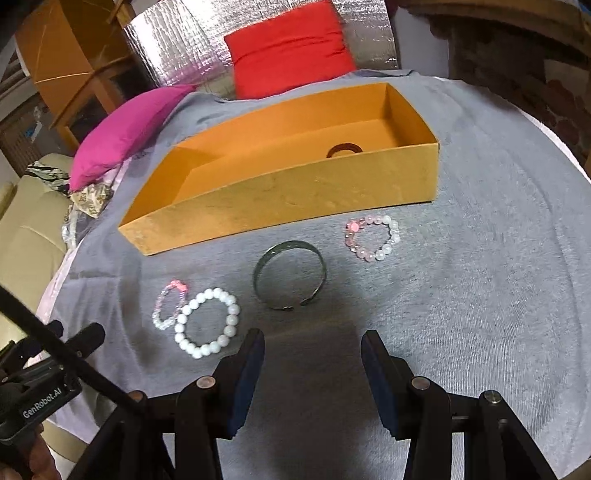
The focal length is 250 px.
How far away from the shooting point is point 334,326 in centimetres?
16.6

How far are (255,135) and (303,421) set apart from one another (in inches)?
14.99

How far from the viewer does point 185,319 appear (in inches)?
8.26

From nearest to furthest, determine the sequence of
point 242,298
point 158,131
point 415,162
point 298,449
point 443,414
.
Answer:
point 443,414, point 298,449, point 415,162, point 242,298, point 158,131

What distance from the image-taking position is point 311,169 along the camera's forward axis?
195 mm

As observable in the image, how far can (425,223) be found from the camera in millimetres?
197

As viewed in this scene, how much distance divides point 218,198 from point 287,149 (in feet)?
0.54

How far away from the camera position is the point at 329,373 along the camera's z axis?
0.481 feet

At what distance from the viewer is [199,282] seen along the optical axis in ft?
0.78

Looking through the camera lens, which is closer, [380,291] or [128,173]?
[380,291]

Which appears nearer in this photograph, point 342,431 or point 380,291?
point 342,431

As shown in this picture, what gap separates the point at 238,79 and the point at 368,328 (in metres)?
0.88

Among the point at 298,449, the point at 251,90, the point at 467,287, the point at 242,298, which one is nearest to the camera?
the point at 298,449

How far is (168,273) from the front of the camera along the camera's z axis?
0.27m

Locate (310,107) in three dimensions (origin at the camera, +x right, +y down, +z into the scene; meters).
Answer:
(0.019, -0.196, 0.335)

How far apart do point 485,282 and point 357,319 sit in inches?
4.08

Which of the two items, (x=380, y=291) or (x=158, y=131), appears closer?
(x=380, y=291)

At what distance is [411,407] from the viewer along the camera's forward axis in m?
0.06

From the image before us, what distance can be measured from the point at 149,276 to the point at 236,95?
2.377ft

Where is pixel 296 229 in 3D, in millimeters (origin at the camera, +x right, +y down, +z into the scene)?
(1, -10, 237)

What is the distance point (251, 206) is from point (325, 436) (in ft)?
0.65

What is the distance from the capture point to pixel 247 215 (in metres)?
0.24

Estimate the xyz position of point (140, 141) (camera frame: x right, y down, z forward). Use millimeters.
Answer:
(-390, -257, 515)
